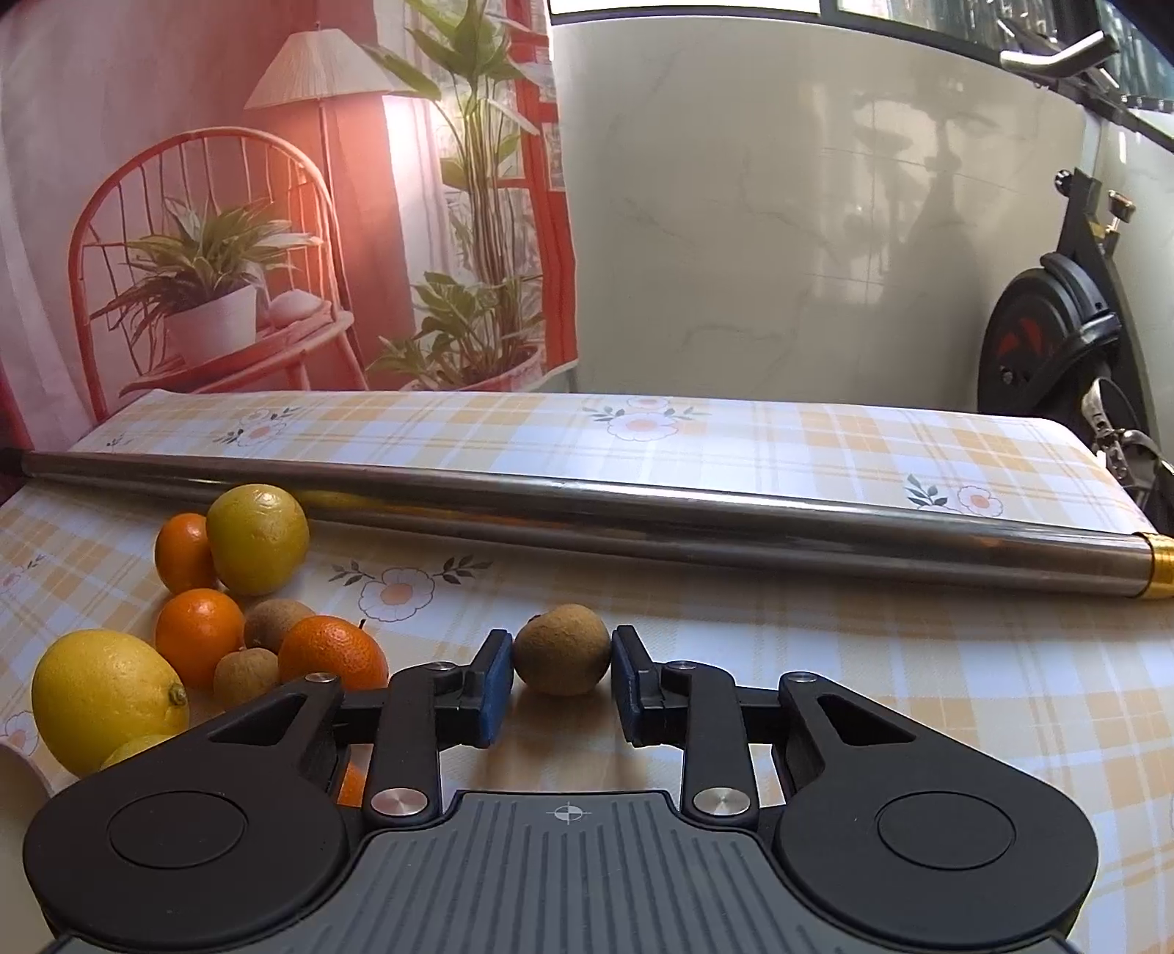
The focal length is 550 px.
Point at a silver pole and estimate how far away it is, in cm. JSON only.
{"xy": [715, 528], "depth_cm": 19.0}
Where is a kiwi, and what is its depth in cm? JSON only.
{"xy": [564, 647], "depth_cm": 13.2}
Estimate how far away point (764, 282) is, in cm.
110.1
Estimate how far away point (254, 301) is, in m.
0.646
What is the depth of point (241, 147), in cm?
52.7
